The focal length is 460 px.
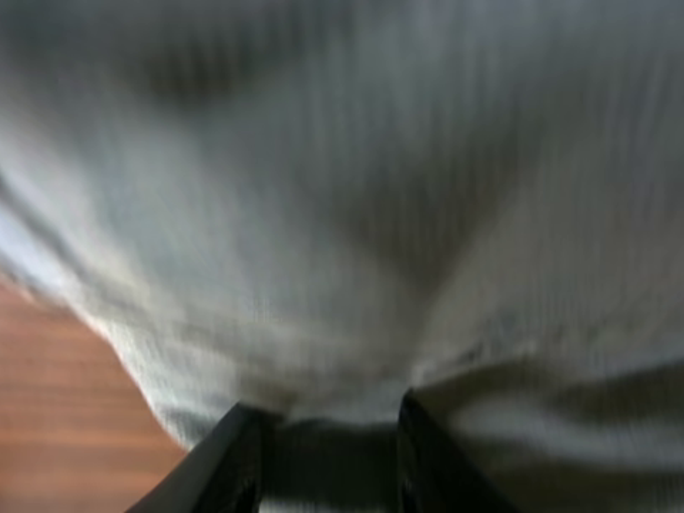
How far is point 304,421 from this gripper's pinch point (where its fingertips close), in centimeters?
1.2

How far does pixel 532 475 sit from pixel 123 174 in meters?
0.117

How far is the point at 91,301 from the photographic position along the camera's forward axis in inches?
3.36

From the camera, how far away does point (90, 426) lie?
11.1cm

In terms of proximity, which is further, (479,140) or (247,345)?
(247,345)

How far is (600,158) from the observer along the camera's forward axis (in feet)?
0.247

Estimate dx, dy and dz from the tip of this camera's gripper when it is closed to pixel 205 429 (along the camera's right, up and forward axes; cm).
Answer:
(-3.0, -0.7, 1.4)

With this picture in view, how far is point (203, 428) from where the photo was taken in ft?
0.356

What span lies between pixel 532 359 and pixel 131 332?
0.083 m

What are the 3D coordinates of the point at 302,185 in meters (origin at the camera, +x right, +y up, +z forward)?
(-0.006, 0.011, 0.075)

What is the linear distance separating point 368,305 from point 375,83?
42 millimetres

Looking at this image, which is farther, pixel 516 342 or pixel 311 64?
pixel 516 342

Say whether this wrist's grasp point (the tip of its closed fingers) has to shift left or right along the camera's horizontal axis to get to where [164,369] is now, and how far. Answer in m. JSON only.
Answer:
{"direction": "left", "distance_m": 0.035}

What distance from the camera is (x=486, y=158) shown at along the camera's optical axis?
0.075 m

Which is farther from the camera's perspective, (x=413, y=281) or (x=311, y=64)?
(x=413, y=281)

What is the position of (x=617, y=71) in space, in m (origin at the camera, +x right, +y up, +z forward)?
(0.040, 0.027, 0.067)

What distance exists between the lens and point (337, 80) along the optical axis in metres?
0.066

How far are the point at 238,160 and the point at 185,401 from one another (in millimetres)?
61

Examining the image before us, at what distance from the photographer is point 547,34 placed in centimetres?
6.4

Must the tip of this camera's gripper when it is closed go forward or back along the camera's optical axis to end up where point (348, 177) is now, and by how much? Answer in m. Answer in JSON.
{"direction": "back", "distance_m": 0.020}

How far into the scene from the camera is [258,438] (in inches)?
3.59

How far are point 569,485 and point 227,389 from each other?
91mm

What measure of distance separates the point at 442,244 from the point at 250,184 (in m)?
0.036

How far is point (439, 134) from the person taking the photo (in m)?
0.072

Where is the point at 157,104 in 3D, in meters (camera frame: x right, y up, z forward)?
(-0.026, 0.022, 0.065)
